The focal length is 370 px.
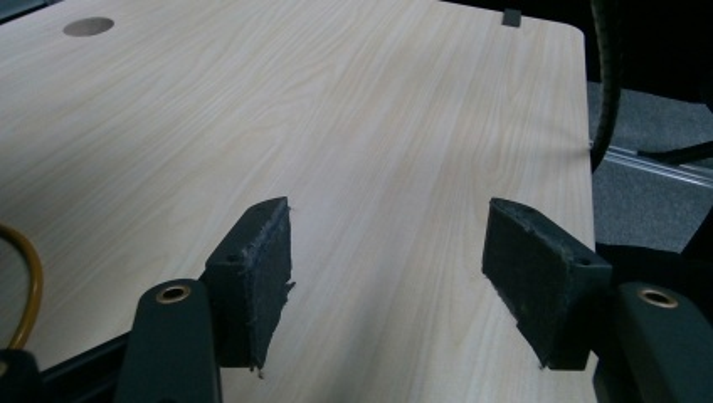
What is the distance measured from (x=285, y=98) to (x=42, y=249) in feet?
0.66

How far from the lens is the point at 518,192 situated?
0.837ft

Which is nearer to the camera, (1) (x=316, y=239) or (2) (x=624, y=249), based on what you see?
(1) (x=316, y=239)

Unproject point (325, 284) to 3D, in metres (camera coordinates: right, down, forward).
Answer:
(-0.017, 0.046, 0.203)

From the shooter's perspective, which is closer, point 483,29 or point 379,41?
point 379,41

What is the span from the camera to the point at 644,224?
1107 millimetres

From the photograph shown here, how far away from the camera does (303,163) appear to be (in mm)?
266

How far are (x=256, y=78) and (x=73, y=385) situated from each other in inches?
12.61

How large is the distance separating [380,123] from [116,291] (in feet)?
0.70

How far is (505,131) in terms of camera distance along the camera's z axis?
29.9cm

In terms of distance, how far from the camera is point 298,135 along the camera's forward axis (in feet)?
0.94

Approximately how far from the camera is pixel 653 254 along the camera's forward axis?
0.37 m

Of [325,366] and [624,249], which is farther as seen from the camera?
[624,249]

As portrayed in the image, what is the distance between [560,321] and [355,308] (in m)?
0.13

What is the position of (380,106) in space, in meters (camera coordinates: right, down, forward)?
(0.021, -0.083, 0.316)

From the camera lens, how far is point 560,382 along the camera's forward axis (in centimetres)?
17.3

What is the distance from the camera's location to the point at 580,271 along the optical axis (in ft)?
0.23
